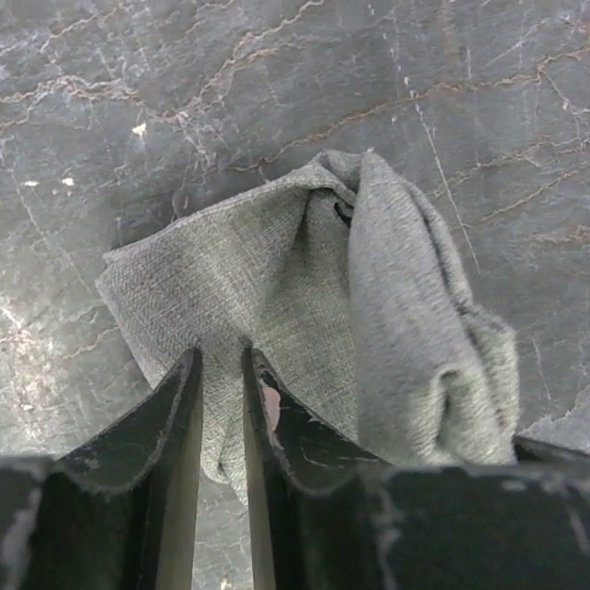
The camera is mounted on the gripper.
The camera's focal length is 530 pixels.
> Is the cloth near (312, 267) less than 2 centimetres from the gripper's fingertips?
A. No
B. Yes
A
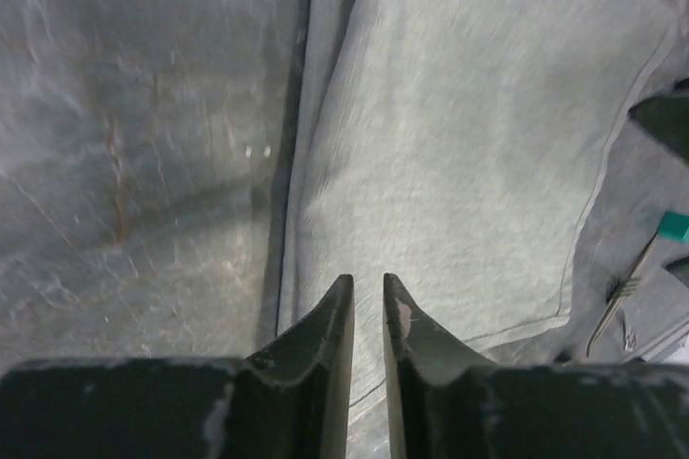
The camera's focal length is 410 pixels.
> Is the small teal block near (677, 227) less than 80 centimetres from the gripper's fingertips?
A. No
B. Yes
B
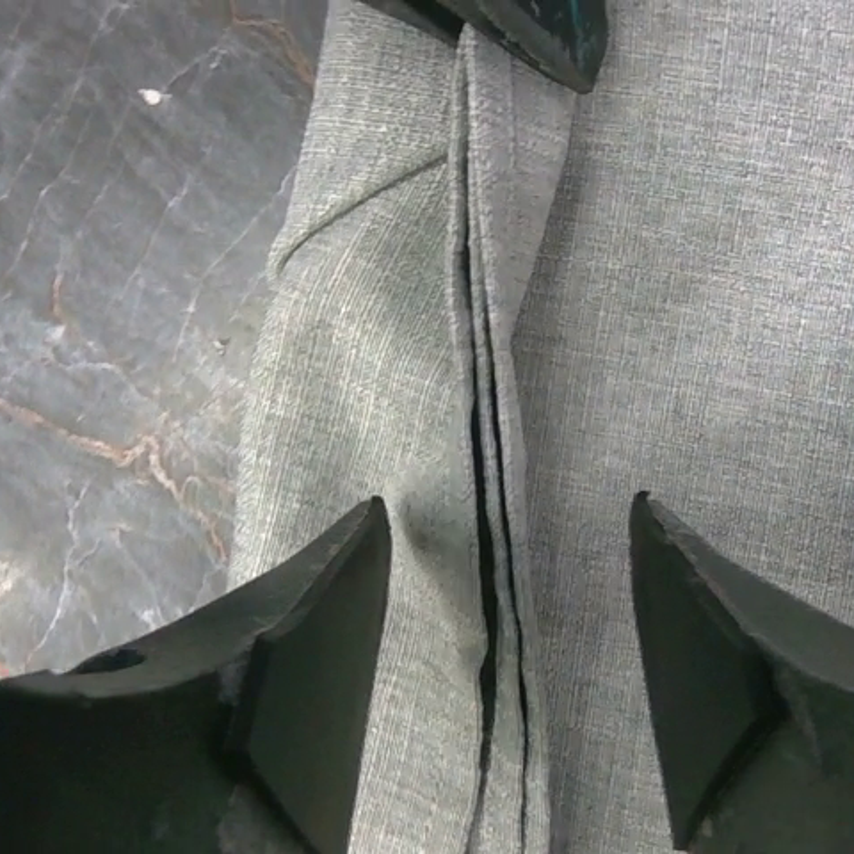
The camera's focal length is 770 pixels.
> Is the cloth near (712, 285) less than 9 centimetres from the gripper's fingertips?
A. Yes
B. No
A
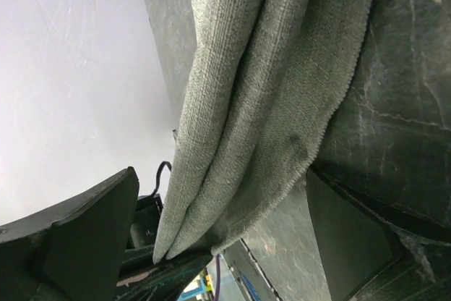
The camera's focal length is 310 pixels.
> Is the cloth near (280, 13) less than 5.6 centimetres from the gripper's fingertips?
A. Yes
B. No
B
